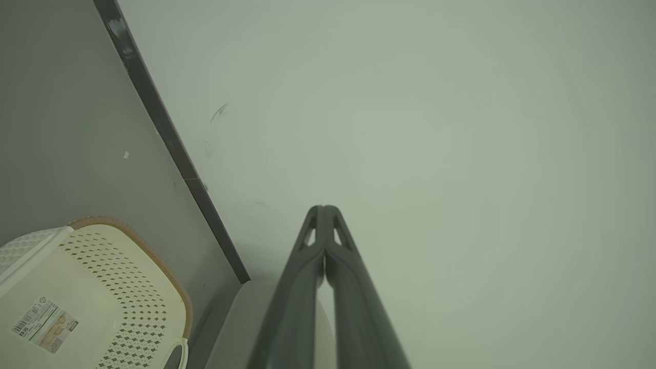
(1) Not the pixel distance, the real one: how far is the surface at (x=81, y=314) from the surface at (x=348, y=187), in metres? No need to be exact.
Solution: About 0.53 metres.
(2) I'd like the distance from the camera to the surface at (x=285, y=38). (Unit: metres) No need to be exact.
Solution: 0.43 metres, roughly.
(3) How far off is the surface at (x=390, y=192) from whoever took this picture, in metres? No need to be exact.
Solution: Maybe 0.58 metres.
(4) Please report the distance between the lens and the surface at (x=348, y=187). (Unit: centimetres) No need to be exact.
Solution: It's 58 centimetres away.
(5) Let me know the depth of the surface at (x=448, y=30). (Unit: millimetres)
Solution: Maybe 391 millimetres.
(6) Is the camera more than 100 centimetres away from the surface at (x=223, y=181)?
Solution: No.
